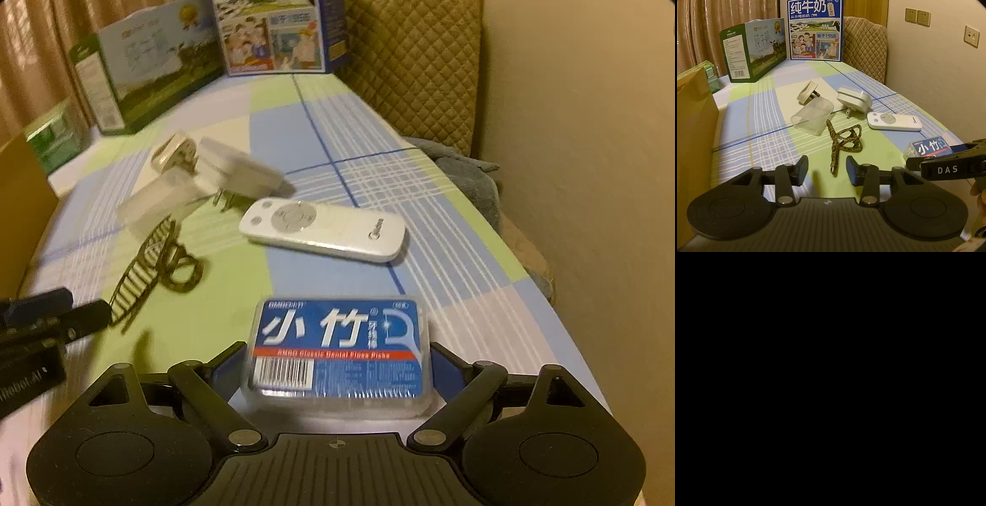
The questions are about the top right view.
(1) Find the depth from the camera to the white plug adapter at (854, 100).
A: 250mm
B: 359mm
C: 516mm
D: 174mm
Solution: A: 250mm
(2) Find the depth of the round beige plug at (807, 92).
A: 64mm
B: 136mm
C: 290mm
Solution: C: 290mm
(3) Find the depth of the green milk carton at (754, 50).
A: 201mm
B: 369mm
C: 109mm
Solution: B: 369mm
